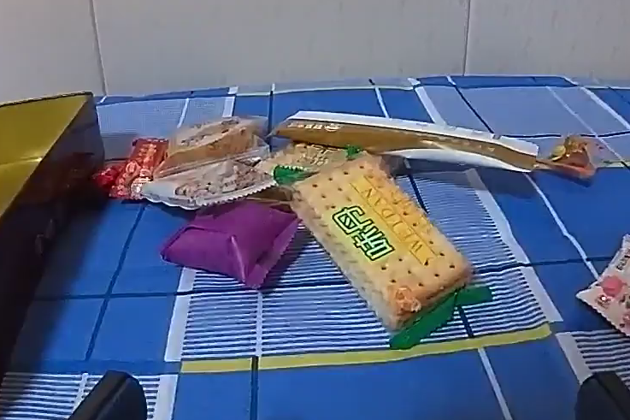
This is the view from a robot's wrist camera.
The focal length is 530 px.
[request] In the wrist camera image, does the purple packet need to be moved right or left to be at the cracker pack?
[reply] right
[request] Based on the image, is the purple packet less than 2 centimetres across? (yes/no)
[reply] no
